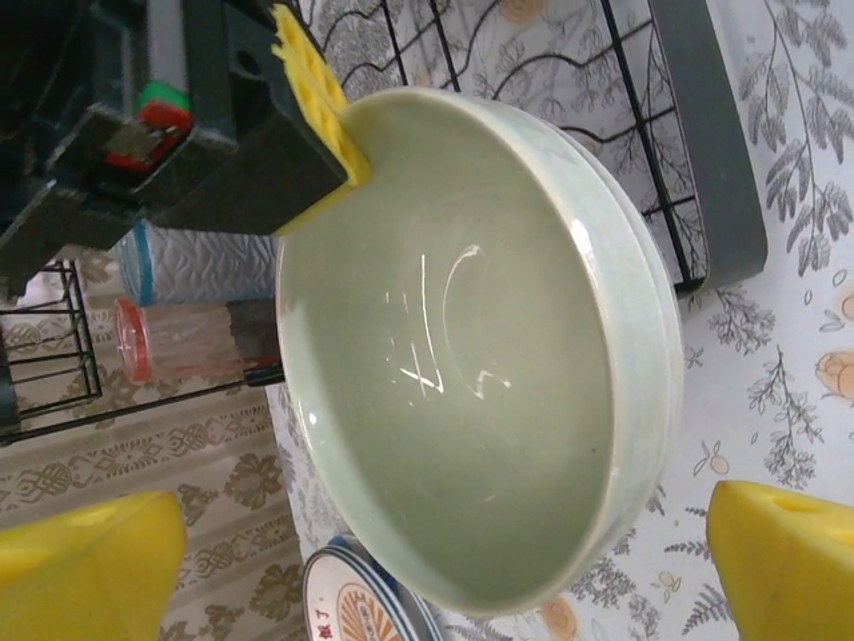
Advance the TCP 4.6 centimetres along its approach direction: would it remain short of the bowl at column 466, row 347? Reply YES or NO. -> YES.
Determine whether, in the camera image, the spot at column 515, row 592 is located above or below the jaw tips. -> Below.
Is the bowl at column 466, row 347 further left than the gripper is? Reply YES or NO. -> NO.
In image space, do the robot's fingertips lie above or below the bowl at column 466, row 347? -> Below.
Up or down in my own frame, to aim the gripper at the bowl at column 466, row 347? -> Down.
